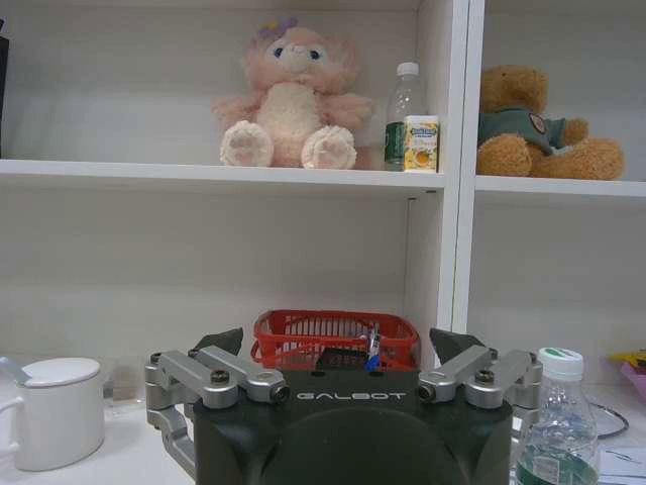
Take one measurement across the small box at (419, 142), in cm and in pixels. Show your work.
Physical span ≈ 4.2 cm
Edge pixels: (405, 142), (437, 143)
Span in the image = √((437 - 405)² + (143 - 142)²) = 32 px
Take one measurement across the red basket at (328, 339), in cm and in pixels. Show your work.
Physical span ≈ 23.4 cm
Edge pixels: (257, 339), (418, 341)
Span in the image = √((418 - 257)² + (341 - 339)²) = 161 px
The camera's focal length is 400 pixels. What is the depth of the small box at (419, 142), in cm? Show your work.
Distance from the camera = focal length · physical span / span in the image = 400 · 4.2 / 32 = 52.5 cm
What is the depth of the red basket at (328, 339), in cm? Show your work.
Distance from the camera = focal length · physical span / span in the image = 400 · 23.4 / 161 = 58.1 cm
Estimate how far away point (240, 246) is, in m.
0.75
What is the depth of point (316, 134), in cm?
52.7
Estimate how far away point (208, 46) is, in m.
0.73
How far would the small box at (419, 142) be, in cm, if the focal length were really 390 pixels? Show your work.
Distance from the camera = focal length · physical span / span in the image = 390 · 4.2 / 32 = 51.2 cm
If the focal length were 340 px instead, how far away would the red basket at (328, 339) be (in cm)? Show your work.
Distance from the camera = focal length · physical span / span in the image = 340 · 23.4 / 161 = 49.4 cm
